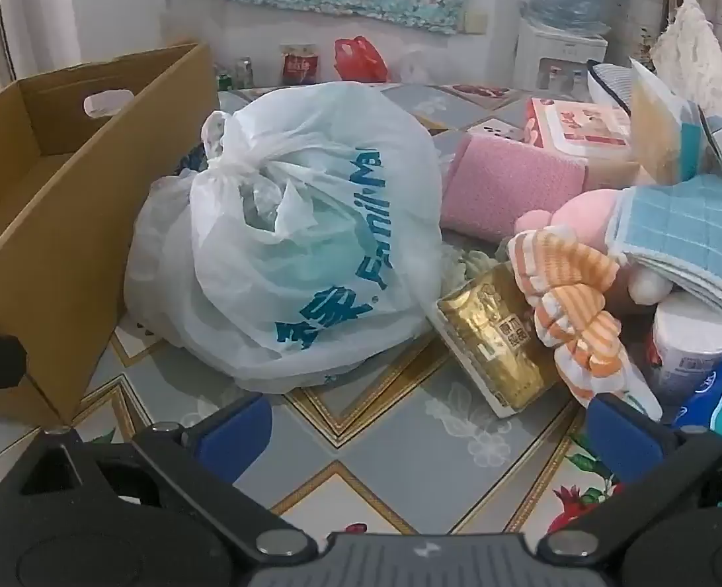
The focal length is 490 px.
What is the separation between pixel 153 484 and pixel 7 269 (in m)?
0.20

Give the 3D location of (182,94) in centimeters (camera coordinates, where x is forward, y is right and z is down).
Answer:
(40.2, -16.7, -17.6)

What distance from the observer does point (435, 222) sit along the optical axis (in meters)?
0.29

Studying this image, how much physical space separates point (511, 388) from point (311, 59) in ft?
6.05

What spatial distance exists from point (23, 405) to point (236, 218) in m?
0.18

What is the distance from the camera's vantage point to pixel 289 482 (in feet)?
0.78

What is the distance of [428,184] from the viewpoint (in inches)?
11.90

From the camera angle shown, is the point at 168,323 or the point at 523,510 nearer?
the point at 523,510

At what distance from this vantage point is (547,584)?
0.154 feet

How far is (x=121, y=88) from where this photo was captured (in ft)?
1.60

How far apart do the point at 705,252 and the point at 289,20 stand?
1849 millimetres

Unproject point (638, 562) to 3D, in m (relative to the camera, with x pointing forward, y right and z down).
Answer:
(0.046, 0.032, 0.033)

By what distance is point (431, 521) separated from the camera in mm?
218

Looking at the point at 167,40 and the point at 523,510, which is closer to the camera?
the point at 523,510

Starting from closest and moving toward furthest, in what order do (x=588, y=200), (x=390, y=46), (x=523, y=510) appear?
(x=523, y=510)
(x=588, y=200)
(x=390, y=46)

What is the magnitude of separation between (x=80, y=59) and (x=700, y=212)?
5.614ft

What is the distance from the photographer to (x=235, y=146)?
11.44 inches

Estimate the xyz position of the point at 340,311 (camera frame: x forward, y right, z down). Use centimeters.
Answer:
(25.8, -1.1, 0.9)

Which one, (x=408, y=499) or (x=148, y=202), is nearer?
(x=408, y=499)

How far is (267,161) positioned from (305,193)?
38 millimetres

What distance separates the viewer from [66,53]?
1.28m

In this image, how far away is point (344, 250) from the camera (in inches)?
10.34

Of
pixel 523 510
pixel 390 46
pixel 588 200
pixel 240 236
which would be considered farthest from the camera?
pixel 390 46
